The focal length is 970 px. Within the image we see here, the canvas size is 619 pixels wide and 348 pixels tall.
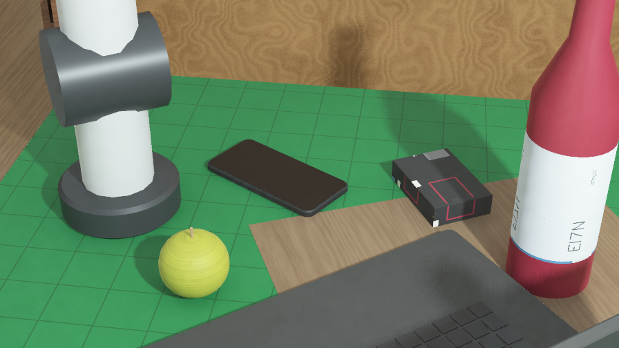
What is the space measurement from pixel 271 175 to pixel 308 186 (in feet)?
0.14

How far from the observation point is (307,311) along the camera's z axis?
83.6 centimetres

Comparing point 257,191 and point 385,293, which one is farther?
point 257,191

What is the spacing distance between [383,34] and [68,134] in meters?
0.47

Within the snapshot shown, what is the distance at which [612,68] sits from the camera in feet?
2.52

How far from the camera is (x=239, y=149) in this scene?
41.74 inches

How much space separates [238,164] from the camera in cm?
103.5

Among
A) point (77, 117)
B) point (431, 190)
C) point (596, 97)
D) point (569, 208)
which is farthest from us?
point (431, 190)

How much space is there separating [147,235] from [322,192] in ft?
0.60

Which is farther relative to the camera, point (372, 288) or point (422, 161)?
point (422, 161)

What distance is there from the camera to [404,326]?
32.28 inches

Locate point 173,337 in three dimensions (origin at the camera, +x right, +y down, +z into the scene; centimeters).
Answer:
(-11.3, 13.6, 80.8)

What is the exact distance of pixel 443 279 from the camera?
0.87 metres

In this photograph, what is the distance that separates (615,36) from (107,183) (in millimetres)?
735

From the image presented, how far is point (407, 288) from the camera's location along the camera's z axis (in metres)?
0.86

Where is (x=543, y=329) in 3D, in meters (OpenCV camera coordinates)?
(0.197, 0.131, 0.818)

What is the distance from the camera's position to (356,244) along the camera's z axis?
0.93 m

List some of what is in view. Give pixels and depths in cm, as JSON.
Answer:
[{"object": "box", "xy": [441, 187], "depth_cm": 97.3}, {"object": "phone", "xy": [278, 177], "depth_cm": 101.4}]
